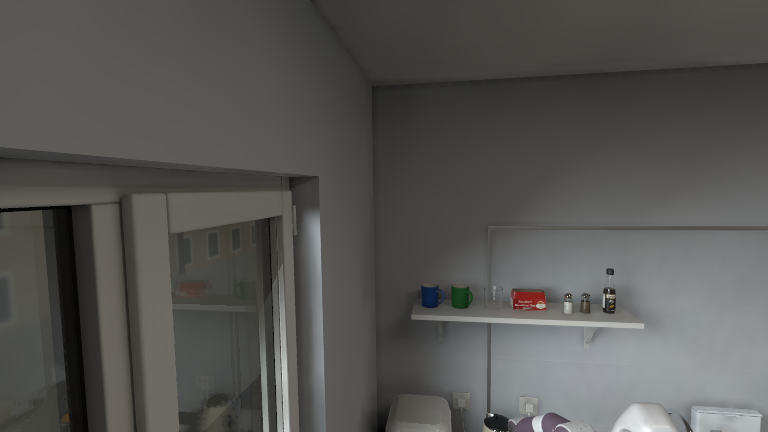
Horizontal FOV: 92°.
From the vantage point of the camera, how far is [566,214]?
1.685 meters

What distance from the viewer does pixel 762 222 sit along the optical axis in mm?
1566

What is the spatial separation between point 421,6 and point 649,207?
1336 mm

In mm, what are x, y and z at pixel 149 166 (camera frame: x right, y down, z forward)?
(-334, -70, 532)

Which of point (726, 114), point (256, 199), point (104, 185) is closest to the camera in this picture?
point (104, 185)

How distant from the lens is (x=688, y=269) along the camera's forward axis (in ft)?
5.320

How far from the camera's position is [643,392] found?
168.8 cm

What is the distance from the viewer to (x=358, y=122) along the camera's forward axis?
1503mm

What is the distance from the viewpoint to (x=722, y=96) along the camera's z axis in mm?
1555

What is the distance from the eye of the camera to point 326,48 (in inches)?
43.05

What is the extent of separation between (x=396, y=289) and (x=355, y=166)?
69.5cm

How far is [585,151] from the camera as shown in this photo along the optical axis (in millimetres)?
1653

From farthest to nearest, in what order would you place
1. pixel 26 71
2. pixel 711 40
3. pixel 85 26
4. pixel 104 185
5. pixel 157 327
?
pixel 711 40, pixel 157 327, pixel 104 185, pixel 85 26, pixel 26 71

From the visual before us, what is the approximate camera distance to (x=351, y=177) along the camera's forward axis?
138.5 centimetres

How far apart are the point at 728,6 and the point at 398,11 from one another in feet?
2.986

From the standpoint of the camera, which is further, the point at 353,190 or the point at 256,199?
the point at 353,190

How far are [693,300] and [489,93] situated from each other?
1.270 meters

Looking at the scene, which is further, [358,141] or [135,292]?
[358,141]

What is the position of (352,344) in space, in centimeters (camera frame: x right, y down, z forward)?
(-11.7, 47.8, 139.2)

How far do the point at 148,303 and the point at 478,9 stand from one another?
103.7cm

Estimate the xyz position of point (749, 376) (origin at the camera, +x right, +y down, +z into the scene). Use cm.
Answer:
(157.8, 69.3, 161.4)

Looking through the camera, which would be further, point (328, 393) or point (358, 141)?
point (358, 141)

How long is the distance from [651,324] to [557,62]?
1.213 m
